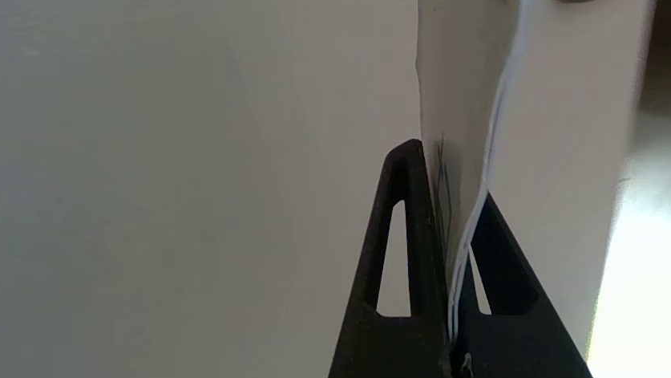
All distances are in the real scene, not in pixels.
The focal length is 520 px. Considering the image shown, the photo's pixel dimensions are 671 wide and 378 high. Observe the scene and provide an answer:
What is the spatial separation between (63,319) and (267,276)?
9.8 centimetres

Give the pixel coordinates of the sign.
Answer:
(471, 107)

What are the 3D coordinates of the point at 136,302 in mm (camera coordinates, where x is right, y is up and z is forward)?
(-95, -54, 259)

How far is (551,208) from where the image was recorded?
42.9 cm

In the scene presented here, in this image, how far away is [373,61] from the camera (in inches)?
10.27

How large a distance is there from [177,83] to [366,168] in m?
0.116

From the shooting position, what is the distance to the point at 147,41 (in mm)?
202

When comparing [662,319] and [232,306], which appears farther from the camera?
[662,319]

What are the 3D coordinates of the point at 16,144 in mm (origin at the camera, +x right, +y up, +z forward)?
(-115, 16, 197)

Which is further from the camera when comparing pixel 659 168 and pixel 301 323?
pixel 659 168

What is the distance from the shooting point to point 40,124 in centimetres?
19.8

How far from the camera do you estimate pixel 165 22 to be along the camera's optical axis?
20.2 cm

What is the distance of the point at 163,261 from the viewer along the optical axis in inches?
10.02

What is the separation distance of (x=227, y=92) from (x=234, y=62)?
14 mm

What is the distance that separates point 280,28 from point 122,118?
0.074 metres

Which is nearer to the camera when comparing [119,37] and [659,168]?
[119,37]

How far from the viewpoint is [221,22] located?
0.213 metres

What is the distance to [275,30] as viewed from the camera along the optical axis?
226 millimetres
